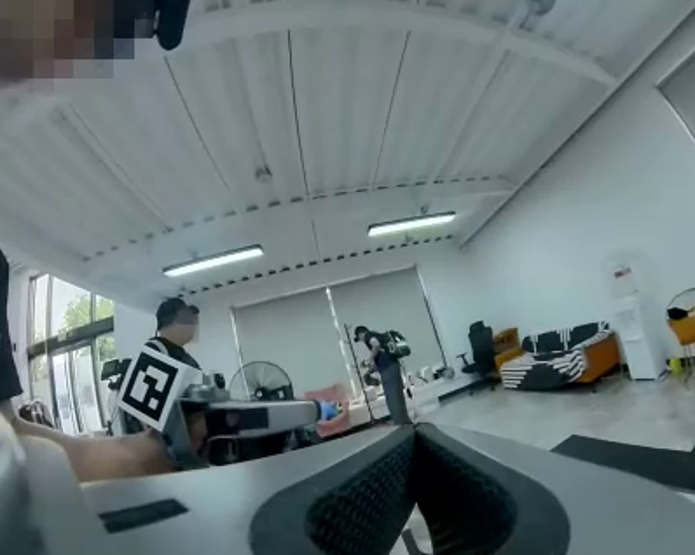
Question: How far from the camera would you say the spot at (514, 294) is?
Answer: 374 centimeters

Question: How much farther off is the spot at (404, 238) than the spot at (610, 246)?
Answer: 272 centimeters

Question: How far is the spot at (446, 351) from me, looking through this camera?
Answer: 448 centimeters

Question: Please report the distance between the lens and the spot at (447, 325).
Answer: 461 centimeters

